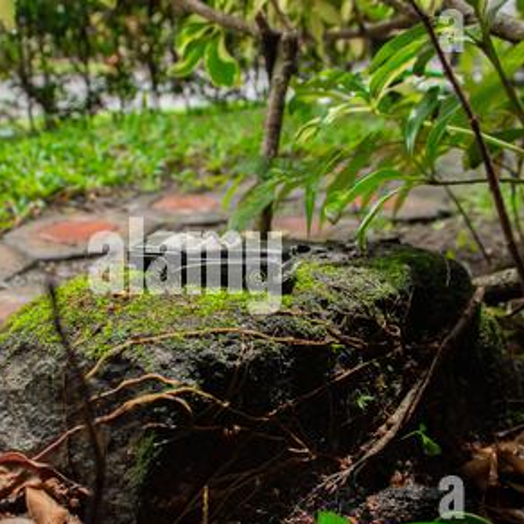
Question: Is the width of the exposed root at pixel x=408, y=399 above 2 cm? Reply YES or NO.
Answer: NO

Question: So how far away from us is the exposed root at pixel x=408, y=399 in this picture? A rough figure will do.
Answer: 56 cm or so.

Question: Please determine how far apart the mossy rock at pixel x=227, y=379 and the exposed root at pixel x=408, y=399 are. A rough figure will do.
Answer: I'd say 11 cm.

